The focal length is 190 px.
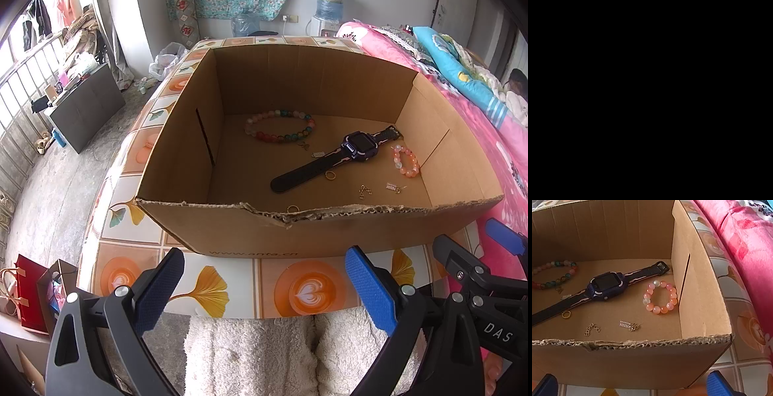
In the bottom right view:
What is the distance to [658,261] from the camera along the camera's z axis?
30.0 centimetres

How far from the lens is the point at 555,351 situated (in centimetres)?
9.6

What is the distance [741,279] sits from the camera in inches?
13.11

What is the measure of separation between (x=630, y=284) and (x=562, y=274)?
4.91 inches

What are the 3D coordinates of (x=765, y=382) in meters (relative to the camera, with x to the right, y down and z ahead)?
(0.139, 0.093, 0.175)

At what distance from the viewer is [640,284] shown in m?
0.27

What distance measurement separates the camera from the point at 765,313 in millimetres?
265

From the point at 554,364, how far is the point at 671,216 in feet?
0.79

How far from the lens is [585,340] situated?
0.696ft

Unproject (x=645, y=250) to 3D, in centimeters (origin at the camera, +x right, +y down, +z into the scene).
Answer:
(-1.0, -7.9, 30.1)

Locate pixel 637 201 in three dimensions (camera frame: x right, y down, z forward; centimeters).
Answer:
(-1.7, -13.8, 23.9)

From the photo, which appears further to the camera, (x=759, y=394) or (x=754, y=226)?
(x=754, y=226)

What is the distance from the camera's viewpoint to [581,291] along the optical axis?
0.843 ft

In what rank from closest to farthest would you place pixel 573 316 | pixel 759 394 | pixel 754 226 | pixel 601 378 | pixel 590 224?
pixel 601 378, pixel 759 394, pixel 573 316, pixel 590 224, pixel 754 226

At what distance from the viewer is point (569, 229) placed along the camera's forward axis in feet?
0.86

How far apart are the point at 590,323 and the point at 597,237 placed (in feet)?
0.46

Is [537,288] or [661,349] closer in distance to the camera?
[661,349]

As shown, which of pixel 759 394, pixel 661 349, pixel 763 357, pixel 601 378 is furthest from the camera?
pixel 763 357

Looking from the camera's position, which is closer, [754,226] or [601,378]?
[601,378]

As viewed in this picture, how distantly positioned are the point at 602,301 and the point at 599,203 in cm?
14.5

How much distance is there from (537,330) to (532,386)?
0.279 feet

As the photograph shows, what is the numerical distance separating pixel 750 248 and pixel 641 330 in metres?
0.28

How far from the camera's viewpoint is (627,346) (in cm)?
9.1
